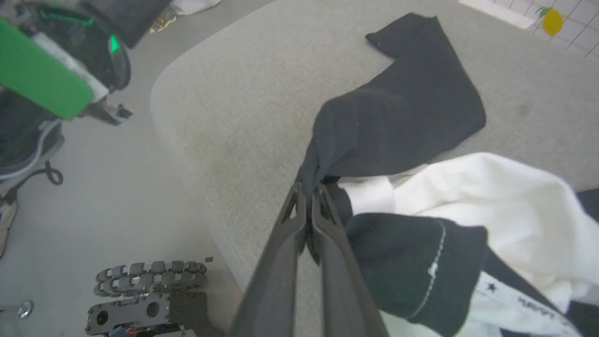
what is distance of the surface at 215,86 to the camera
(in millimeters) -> 323 mm
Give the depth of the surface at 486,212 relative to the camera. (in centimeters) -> 19.0 cm
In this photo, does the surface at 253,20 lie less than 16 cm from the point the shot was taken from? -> nope
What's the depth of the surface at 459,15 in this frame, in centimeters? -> 31.0 cm
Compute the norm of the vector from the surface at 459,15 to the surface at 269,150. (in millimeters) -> 320 mm
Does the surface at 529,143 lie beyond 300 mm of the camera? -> nope
